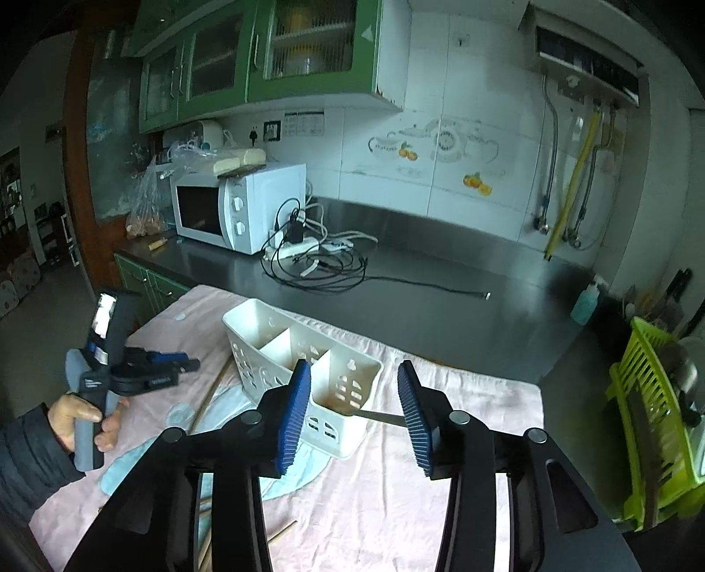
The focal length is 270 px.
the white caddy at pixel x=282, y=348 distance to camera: 33 cm
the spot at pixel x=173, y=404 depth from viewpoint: 33 cm
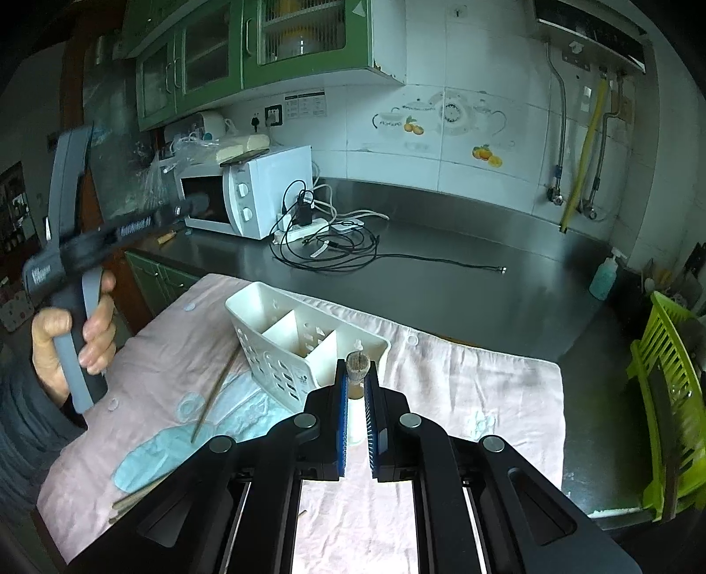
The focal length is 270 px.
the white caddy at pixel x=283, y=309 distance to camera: 33 cm
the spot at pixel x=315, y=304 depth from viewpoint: 52 cm
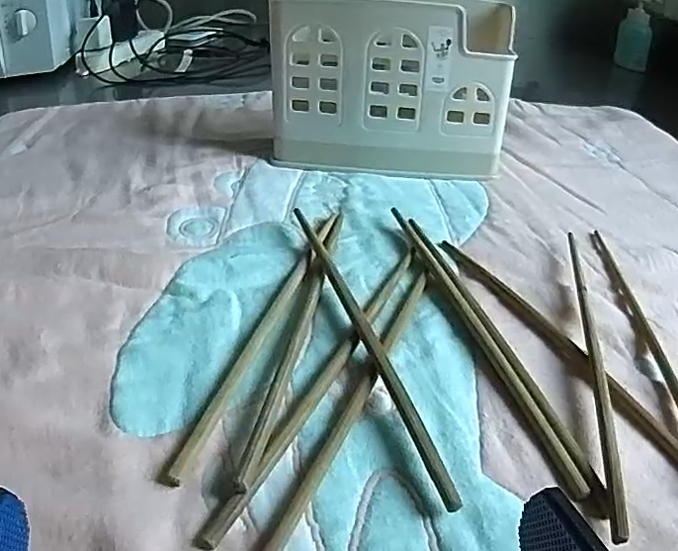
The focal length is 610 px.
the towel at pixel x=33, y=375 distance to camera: 28 cm
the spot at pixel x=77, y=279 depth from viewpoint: 35 cm
